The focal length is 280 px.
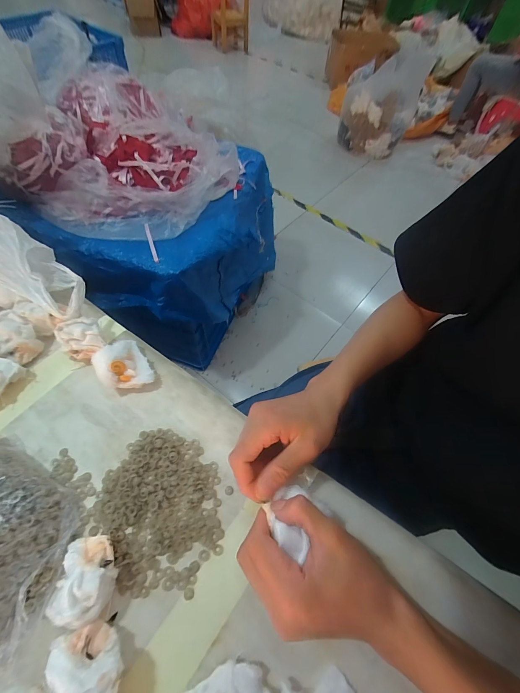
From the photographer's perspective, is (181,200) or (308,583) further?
(181,200)

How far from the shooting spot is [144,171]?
0.728 meters

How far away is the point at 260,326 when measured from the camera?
1237 millimetres

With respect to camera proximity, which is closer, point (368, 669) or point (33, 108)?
point (368, 669)

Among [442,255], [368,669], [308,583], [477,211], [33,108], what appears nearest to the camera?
[308,583]

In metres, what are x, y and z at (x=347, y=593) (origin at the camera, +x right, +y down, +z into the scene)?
(0.063, 0.179, 0.205)

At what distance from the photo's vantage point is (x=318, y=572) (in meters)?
0.208

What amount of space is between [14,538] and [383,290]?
1.525 metres

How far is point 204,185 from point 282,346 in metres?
0.697

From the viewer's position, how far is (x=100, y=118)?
0.812 m

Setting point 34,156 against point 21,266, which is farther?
point 34,156

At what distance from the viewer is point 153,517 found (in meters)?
0.282

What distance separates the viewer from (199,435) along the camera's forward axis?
0.324 m

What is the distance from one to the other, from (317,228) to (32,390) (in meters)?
1.525

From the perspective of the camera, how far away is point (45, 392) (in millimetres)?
345

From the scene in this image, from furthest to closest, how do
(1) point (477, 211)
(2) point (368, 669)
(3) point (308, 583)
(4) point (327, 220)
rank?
(4) point (327, 220) > (1) point (477, 211) > (2) point (368, 669) > (3) point (308, 583)

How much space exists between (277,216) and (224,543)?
5.207 feet

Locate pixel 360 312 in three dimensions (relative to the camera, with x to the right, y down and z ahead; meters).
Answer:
(0.470, -0.159, 1.327)

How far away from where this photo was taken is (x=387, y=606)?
0.208 meters

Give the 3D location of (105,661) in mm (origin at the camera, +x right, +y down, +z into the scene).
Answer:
(-116, 236, 211)

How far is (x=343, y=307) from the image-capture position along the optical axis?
1.389 metres

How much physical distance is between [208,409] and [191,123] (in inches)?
60.95

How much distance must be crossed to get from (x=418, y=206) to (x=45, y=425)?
2281 millimetres
